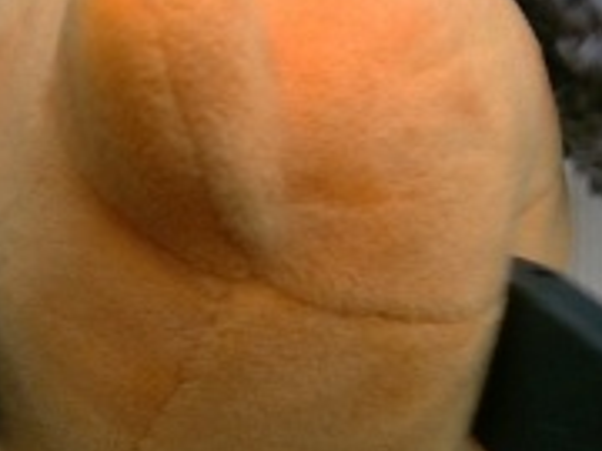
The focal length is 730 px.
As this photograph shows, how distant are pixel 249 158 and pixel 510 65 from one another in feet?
0.113

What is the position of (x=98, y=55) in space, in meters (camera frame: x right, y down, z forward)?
(-0.019, -0.016, 0.066)

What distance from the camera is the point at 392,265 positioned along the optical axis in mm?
76

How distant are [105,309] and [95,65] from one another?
0.081ft

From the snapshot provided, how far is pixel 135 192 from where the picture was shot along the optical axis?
0.069m

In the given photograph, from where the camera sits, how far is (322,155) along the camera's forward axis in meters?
0.072

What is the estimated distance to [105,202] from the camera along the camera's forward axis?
2.82 inches

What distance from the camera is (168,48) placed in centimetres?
6.5

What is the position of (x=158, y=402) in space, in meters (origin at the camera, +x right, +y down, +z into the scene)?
(-0.015, 0.018, 0.074)

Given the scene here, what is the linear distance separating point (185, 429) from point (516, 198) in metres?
0.045

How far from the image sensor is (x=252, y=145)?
0.068m

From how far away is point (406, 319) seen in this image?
0.255ft

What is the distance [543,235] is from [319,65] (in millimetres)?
46

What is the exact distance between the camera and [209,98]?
66mm

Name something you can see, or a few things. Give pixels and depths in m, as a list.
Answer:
- orange plush [239, 228]: 0.070 m
